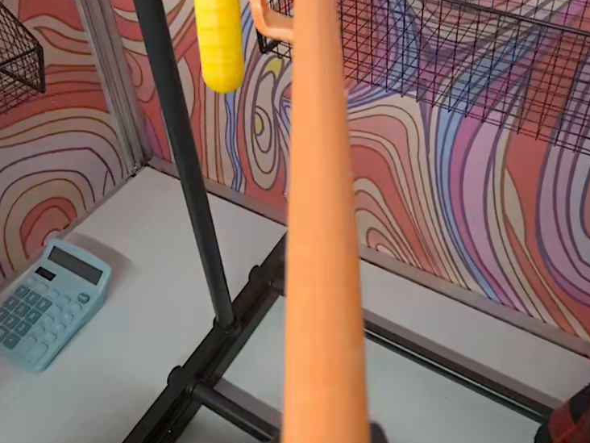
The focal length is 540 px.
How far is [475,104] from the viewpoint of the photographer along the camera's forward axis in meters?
0.59

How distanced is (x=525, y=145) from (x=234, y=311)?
0.40 m

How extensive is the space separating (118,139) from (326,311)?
3.116 feet

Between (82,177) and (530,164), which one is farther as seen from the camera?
(82,177)

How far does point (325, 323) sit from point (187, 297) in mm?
715

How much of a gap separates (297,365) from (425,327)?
0.67 metres

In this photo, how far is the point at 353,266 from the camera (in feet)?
0.27

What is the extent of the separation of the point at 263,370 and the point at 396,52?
39.0 centimetres

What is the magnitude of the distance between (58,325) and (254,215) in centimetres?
30.0

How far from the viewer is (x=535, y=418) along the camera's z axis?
59.9 cm

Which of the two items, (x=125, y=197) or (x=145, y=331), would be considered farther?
(x=125, y=197)

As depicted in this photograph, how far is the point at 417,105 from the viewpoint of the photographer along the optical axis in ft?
2.11

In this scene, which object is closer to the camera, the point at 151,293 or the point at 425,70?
the point at 425,70

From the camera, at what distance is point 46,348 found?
0.72 metres

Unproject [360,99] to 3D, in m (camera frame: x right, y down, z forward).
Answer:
(0.086, -0.150, 0.686)

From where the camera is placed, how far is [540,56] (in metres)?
0.52

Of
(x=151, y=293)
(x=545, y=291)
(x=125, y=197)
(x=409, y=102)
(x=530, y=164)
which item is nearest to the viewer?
(x=530, y=164)

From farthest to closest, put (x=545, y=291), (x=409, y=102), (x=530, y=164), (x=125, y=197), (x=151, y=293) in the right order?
(x=125, y=197) > (x=151, y=293) > (x=545, y=291) > (x=409, y=102) > (x=530, y=164)

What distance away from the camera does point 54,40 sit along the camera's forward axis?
0.80 meters

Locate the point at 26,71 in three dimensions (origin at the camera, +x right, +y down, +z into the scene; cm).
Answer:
(-32.1, -17.2, 66.1)

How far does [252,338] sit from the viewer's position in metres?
0.72

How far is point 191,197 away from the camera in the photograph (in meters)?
0.56

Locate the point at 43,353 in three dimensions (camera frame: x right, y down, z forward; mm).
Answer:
(-303, 143, 714)
